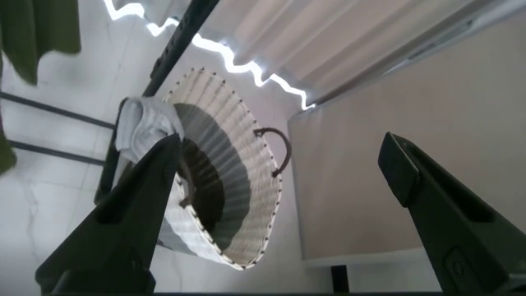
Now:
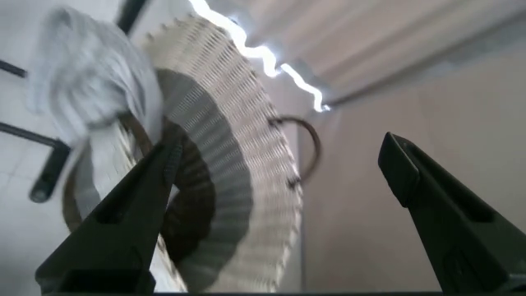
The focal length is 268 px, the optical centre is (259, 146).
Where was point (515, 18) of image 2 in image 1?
[453, 20]
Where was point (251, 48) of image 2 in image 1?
[241, 65]
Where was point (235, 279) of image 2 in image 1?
[242, 240]
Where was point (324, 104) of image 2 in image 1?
[311, 103]
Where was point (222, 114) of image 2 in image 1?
[222, 130]
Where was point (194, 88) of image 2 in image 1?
[200, 113]
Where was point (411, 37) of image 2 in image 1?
[372, 42]
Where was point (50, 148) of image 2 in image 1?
[102, 167]
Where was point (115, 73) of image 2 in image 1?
[162, 125]
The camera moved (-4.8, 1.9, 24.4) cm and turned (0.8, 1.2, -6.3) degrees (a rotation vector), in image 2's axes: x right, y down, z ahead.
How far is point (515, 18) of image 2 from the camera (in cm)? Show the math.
Match in image 1: (453, 20)
Lens distortion: too large to triangulate
Depth ≈ 99.7 cm
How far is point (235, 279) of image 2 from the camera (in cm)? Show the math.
Match in image 1: (242, 240)
Lens distortion: small
With the camera's turn undone = (242, 240) rotated by (-0.8, -1.2, 6.3) degrees = (226, 242)
Shift in y = 242 - 279 = -37 px
Pixels from centre = 242 - 146 = 96 px
Depth = (focal length * move down - pixels from centre * move ahead) / shift = (268 * 1.9 - 96 * 24.4) / (-37) = (509.2 - 2342.4) / (-37) = -1833.2 / (-37) = 49.5 cm
